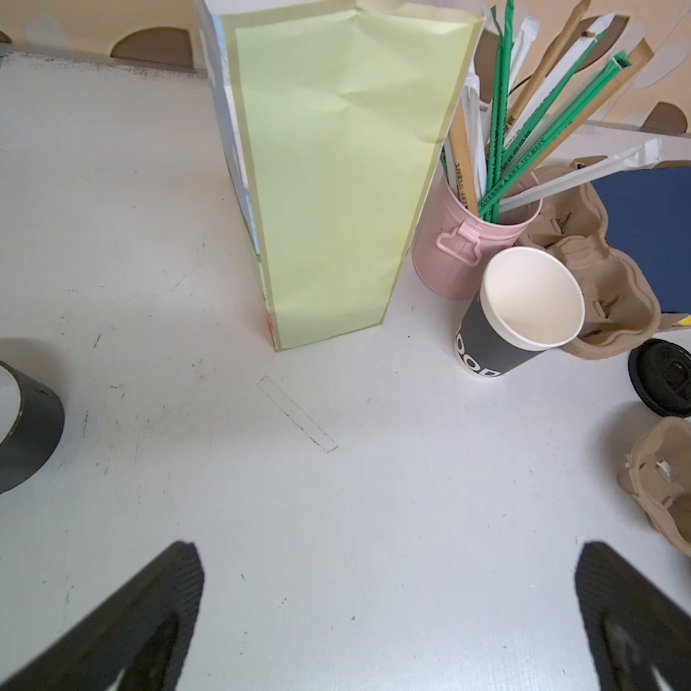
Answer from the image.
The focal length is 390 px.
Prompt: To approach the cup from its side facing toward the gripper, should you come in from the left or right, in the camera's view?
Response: Left.

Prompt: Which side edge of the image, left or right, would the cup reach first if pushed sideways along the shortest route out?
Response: Right.

